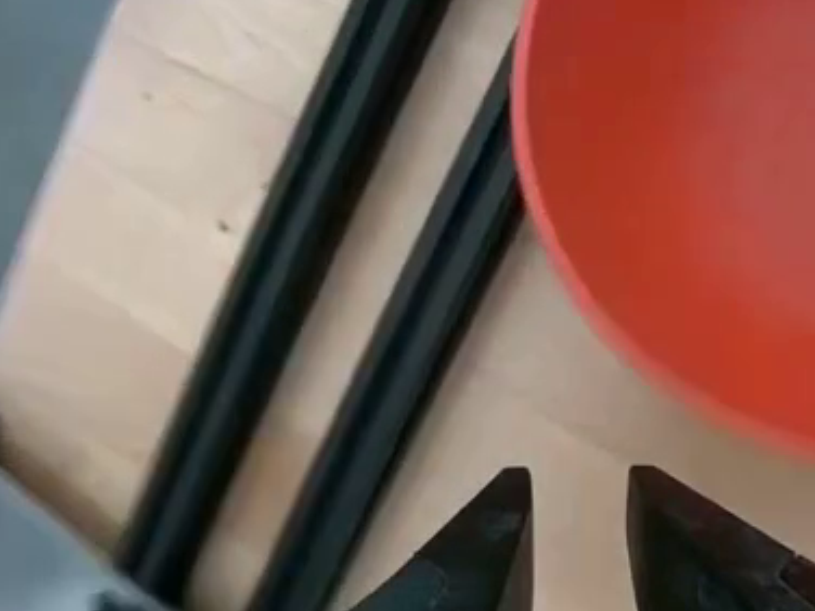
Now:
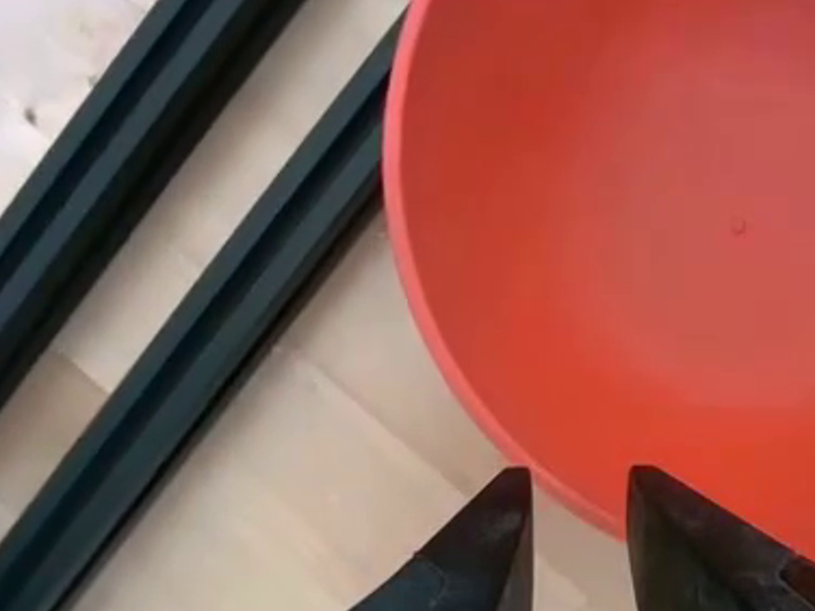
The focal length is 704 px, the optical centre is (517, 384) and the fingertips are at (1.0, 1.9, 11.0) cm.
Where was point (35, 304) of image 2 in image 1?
[255, 372]
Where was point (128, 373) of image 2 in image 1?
[336, 415]
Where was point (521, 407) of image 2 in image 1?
[686, 357]
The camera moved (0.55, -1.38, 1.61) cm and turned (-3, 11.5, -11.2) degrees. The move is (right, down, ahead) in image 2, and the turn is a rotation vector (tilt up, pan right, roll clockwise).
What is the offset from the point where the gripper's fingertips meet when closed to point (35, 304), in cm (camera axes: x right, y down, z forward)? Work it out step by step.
Match in image 1: (255, 372)
Lens distortion: small
Corrected for the turn = (255, 372) rotated by (3, -11.5, 11.2) degrees = (90, 261)
Disparity in x = 90 - 35 = 55 px
Pixels from centre = 90 - 517 = -427 px
Depth = (focal length * move right - pixels from centre * move ahead) / disparity = (704 * 0.55 - (-427) * 1.61) / 55 = (387.2 - (-687.47)) / 55 = 1074.67 / 55 = 19.5 cm
Right of the camera = (x - centre x) * depth / focal length = (35 - 517) * 19.5 / 704 = -13.4 cm
Down from the camera = (y - centre y) * depth / focal length = (304 - 384) * 19.5 / 704 = -2.2 cm
From the fingertips = (right, down, depth) - fingertips = (-13.4, -2.2, 19.5) - (1.0, 1.9, 11.0) = (-14.4, -4.1, 8.5) cm
Between the fingers? no
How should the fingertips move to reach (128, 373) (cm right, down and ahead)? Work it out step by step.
Match in image 1: (336, 415)
Lens distortion: small
Corrected for the turn = (336, 415) rotated by (3, -11.5, 11.2) degrees = (177, 326)
Disparity in x = 177 - 128 = 49 px
Pixels from centre = 177 - 517 = -340 px
Depth = (focal length * move right - pixels from centre * move ahead) / disparity = (704 * 0.55 - (-340) * 1.61) / 49 = (387.2 - (-547.4)) / 49 = 934.6 / 49 = 19.1 cm
Right of the camera = (x - centre x) * depth / focal length = (128 - 517) * 19.1 / 704 = -10.6 cm
Down from the camera = (y - centre y) * depth / focal length = (373 - 384) * 19.1 / 704 = -0.3 cm
From the fingertips = (right, down, depth) - fingertips = (-10.6, -0.3, 19.1) - (1.0, 1.9, 11.0) = (-11.6, -2.2, 8.1) cm
Between the fingers? no
